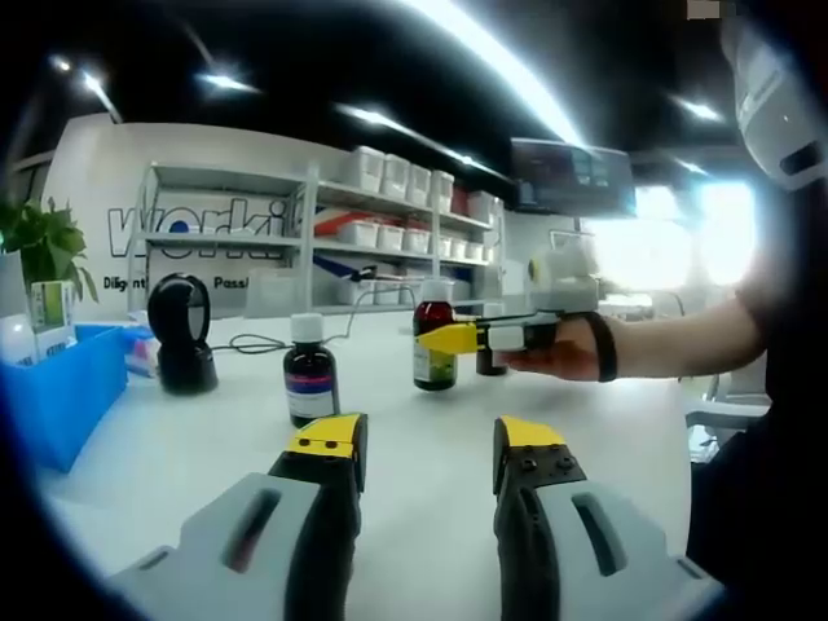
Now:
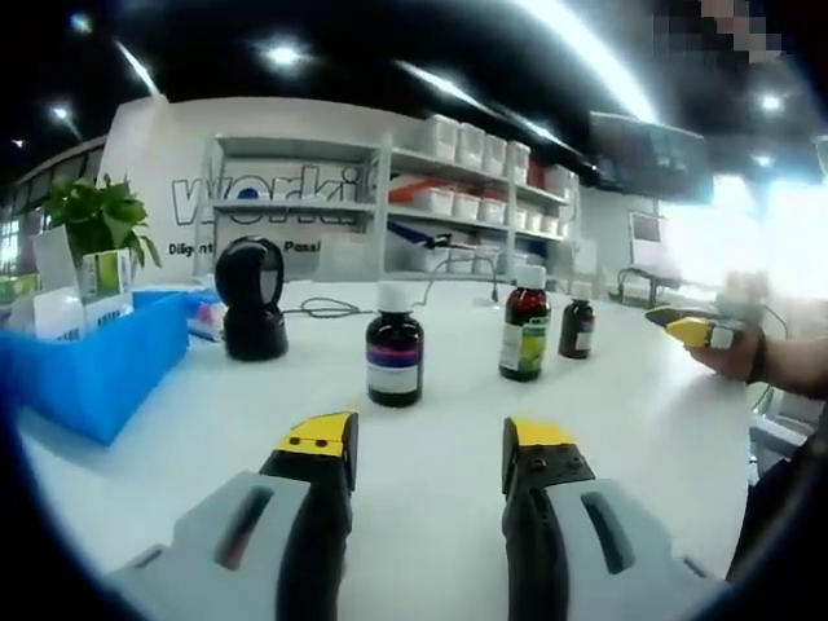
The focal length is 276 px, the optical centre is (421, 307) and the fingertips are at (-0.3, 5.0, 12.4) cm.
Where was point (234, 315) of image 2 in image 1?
[167, 350]
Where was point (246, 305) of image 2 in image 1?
[177, 341]
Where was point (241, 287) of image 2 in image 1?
[172, 323]
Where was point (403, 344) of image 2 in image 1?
[316, 372]
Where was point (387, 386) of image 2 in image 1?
[306, 411]
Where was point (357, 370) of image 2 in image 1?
[281, 399]
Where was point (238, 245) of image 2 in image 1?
[168, 282]
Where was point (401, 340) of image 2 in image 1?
[314, 368]
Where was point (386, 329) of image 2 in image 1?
[300, 358]
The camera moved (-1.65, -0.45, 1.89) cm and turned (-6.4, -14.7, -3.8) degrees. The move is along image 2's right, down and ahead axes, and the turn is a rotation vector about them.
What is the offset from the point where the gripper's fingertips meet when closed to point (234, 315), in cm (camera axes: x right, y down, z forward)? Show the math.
In image 1: (167, 350)
Lens distortion: too large to triangulate
Depth by eye ≈ 25.6 cm
Right of the camera ≈ -20.9 cm
Down from the camera ≈ 0.9 cm
Offset = (right, down, depth) − fingertips = (-20.9, 0.9, 25.6) − (-0.3, 5.0, 12.4) = (-20.6, -4.1, 13.2) cm
Is that point where the fingertips would close? no
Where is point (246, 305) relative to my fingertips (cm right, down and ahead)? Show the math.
In image 1: (177, 341)
Lens distortion: too large to triangulate
Depth by eye ≈ 25.6 cm
Right of the camera ≈ -19.1 cm
Down from the camera ≈ -0.1 cm
Offset = (right, down, depth) − fingertips = (-19.1, -0.1, 25.6) − (-0.3, 5.0, 12.4) = (-18.8, -5.1, 13.2) cm
Is that point where the fingertips would close? no
